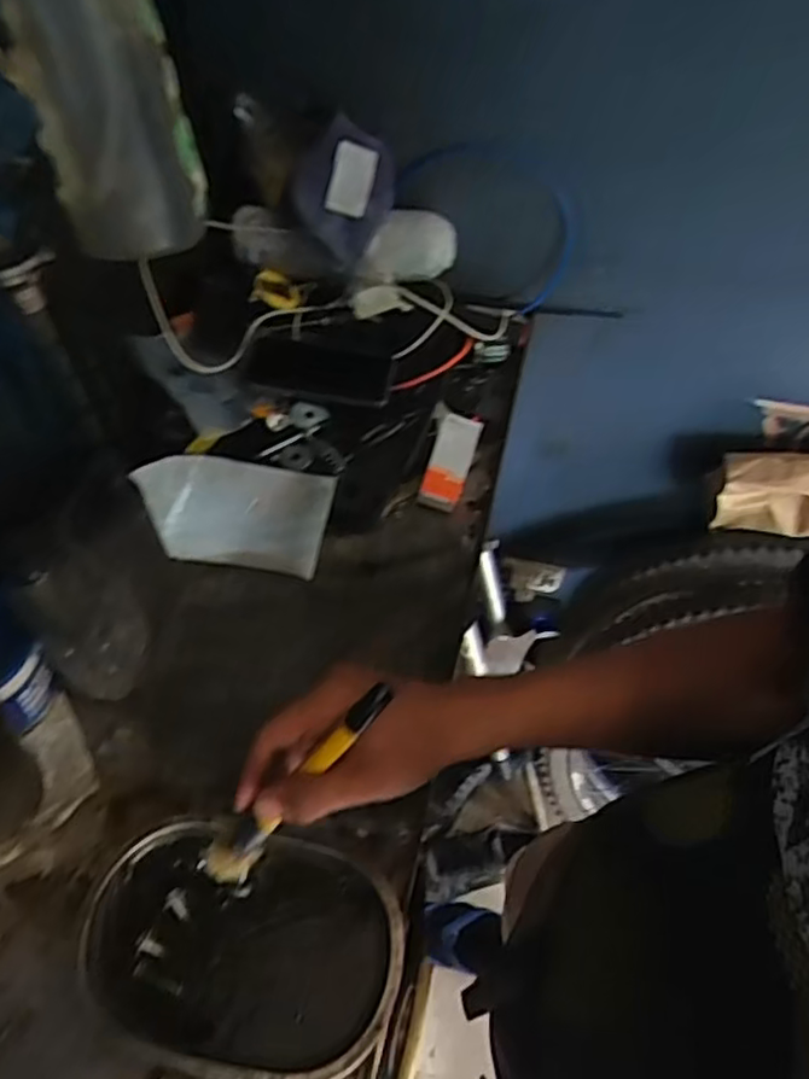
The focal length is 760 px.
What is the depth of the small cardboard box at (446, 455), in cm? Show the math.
Opposite edges: (463, 416), (436, 509)
True size ≈ 10.2 cm
Size in pixels = √((463 − 436)² + (509 − 416)²) = 97 px
Depth = focal length × true size / size in pixels = 760 × 10.2 / 97 = 79.9 cm
